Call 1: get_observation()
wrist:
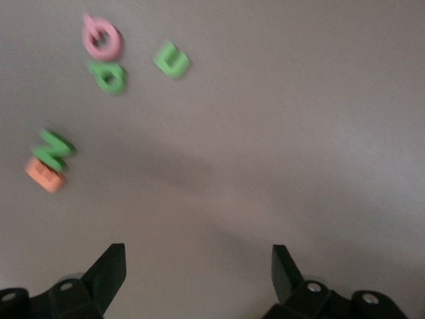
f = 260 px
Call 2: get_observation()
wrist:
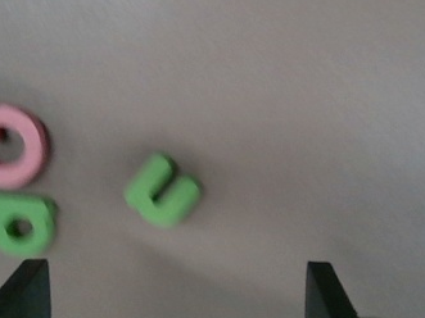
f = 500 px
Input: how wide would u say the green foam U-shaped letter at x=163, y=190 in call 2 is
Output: 0.027 m
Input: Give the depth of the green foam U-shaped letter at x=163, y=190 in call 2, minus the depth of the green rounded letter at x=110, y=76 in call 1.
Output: -0.031 m
